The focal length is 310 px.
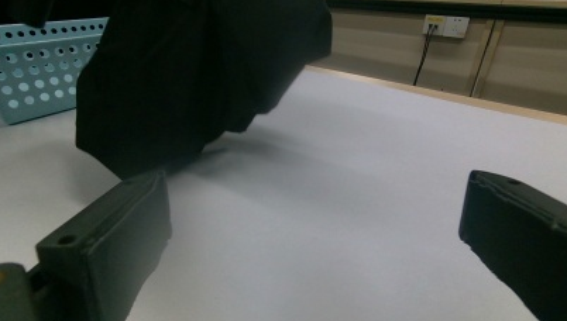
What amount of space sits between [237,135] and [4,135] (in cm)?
25.0

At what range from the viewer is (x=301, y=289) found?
0.170 m

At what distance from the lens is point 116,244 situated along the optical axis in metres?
0.064

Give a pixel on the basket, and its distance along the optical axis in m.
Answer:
(37, 69), 0.346 m

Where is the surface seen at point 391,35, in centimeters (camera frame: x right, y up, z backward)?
(50.3, 58.2, -141.5)

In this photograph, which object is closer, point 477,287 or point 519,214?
point 519,214

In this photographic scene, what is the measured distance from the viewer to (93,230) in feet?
0.199

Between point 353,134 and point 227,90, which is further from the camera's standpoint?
point 353,134

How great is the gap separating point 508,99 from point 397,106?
3.933ft

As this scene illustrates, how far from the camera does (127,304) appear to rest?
69mm

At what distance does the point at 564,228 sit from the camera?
0.057 meters

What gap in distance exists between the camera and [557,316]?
2.34 inches

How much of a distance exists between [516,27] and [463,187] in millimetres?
1283

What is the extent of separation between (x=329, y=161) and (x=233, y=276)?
5.59 inches

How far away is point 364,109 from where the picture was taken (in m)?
0.384

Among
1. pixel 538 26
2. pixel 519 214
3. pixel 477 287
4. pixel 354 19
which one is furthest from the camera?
pixel 354 19

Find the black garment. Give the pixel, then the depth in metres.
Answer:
(193, 69), 0.205 metres

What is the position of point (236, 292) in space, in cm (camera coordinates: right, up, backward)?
(-2.6, -7.3, -16.9)

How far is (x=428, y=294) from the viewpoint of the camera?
16.5cm
